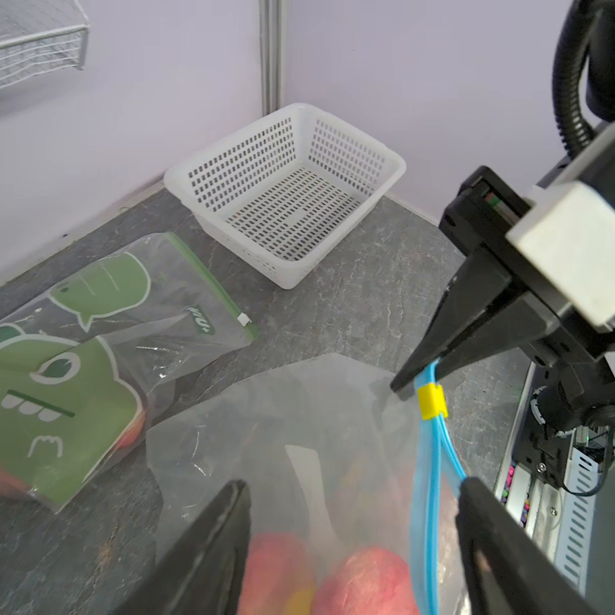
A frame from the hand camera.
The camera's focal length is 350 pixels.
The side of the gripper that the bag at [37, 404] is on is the left.
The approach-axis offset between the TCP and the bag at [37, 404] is 197 mm.
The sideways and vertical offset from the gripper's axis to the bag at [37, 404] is 304 mm left and 148 mm down.
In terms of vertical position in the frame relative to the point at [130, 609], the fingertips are further up.
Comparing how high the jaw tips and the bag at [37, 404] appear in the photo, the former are lower.
